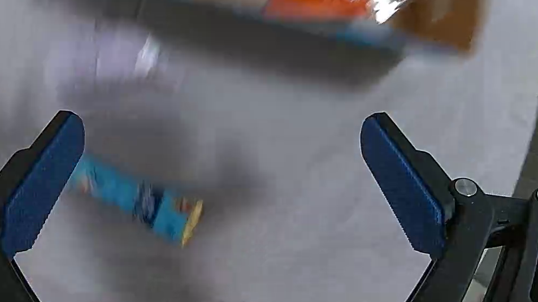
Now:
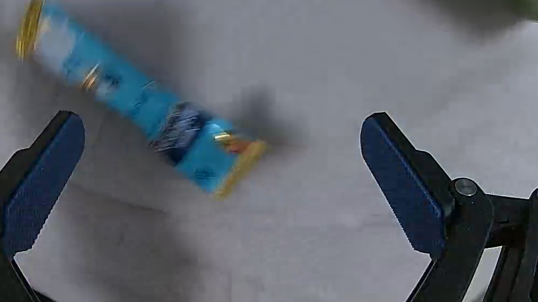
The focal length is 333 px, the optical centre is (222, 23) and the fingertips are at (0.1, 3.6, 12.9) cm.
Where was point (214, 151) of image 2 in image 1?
[172, 213]
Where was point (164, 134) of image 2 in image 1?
[137, 206]
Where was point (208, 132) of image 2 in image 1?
[165, 200]
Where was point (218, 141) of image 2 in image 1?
[173, 205]
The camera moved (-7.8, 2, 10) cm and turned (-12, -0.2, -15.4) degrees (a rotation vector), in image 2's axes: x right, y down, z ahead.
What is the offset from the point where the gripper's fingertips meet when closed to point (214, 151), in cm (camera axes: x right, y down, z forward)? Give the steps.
Match in image 1: (172, 213)
Lens distortion: too large to triangulate
Estimated depth: about 19.0 cm
Right of the camera: about -0.5 cm
Down from the camera: about 7.7 cm
From the fingertips = (right, down, depth) - fingertips = (-0.5, 7.7, 19.0) - (0.1, 3.6, 12.9) = (-0.6, 4.1, 6.1) cm
Is that point where the fingertips would close? no
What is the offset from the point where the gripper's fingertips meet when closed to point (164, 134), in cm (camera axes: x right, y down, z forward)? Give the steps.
Match in image 1: (137, 206)
Lens distortion: too large to triangulate
Estimated depth: about 19.5 cm
Right of the camera: about -3.6 cm
Down from the camera: about 6.9 cm
From the fingertips = (right, down, depth) - fingertips = (-3.6, 6.9, 19.5) - (0.1, 3.6, 12.9) = (-3.7, 3.3, 6.6) cm
Is that point where the fingertips would close? no
